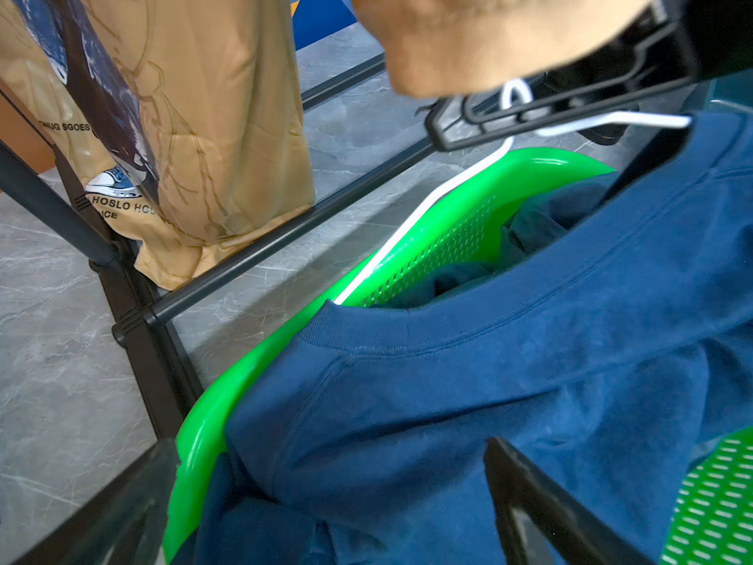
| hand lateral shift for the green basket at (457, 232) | 10 centimetres right |
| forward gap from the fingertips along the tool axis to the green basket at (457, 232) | 18 centimetres |
